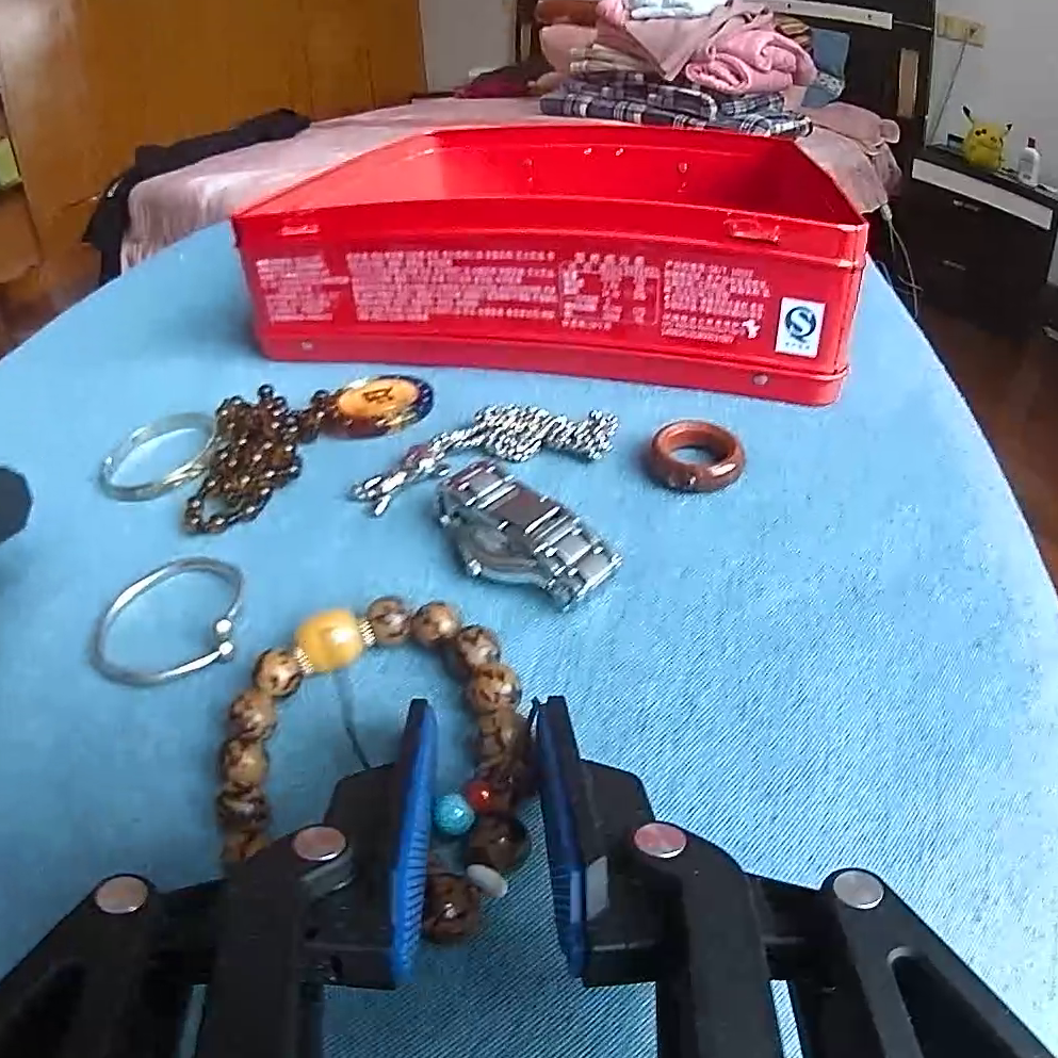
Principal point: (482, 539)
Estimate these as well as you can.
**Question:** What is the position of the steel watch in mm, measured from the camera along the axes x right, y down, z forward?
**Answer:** [10, -4, 154]

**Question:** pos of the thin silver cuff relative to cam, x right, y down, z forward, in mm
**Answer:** [-86, 19, 162]

